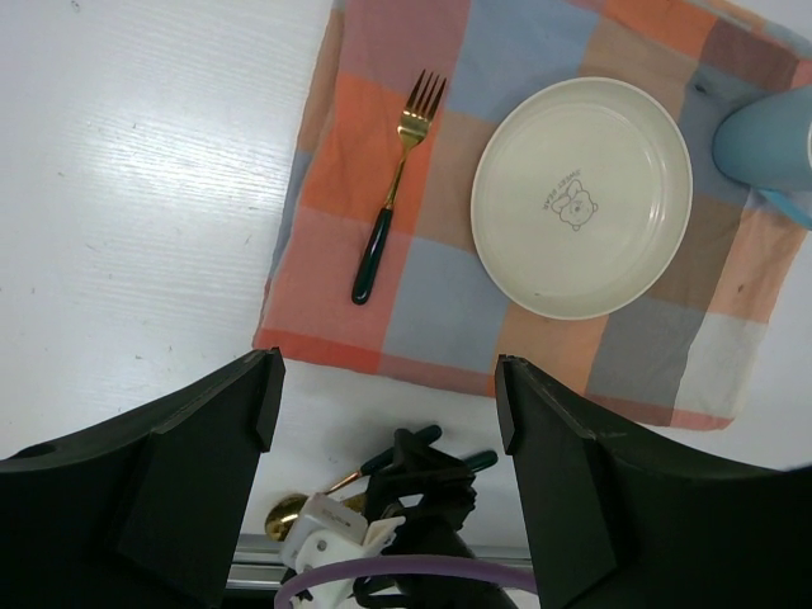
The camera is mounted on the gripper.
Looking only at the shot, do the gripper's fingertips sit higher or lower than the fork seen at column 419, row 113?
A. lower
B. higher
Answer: A
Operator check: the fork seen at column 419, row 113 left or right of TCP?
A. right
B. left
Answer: A
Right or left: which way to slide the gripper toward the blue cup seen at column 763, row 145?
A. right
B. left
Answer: A
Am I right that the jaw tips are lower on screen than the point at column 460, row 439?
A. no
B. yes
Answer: A
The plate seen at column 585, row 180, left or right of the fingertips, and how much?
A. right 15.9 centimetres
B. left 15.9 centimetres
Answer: A
